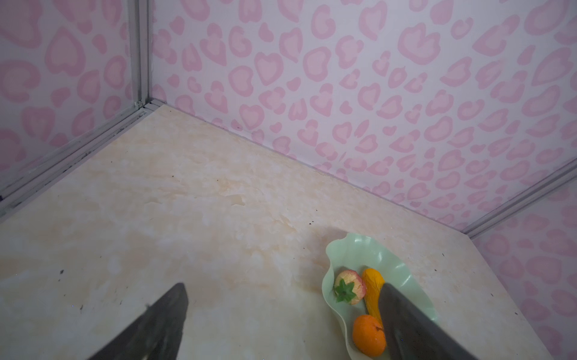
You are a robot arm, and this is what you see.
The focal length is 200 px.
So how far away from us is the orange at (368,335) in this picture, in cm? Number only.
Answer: 30.2
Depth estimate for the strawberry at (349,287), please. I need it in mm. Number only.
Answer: 338
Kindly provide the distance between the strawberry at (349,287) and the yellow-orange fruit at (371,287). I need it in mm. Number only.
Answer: 59
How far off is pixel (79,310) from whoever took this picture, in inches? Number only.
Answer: 9.0
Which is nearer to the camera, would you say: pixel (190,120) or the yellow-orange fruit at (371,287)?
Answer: yellow-orange fruit at (371,287)
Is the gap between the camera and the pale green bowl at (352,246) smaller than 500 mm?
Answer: yes
